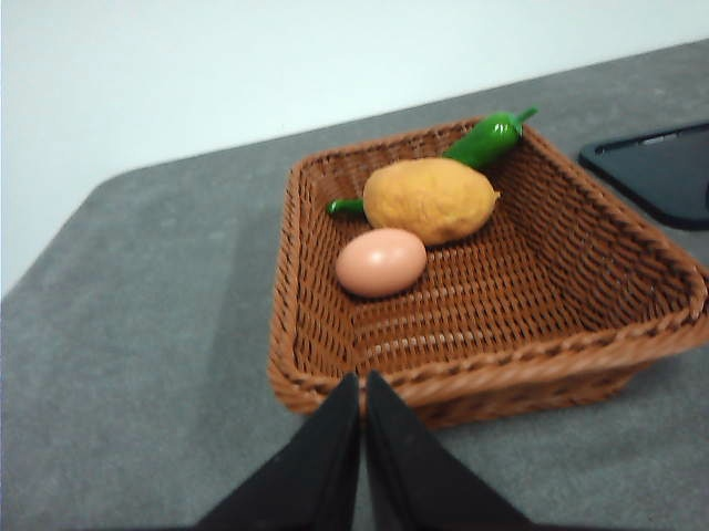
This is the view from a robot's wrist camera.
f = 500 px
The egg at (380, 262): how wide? About 2.3 inches, judging by the image.
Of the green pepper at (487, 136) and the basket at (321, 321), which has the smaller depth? The basket is closer.
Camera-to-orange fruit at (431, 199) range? Roughly 13.2 inches.
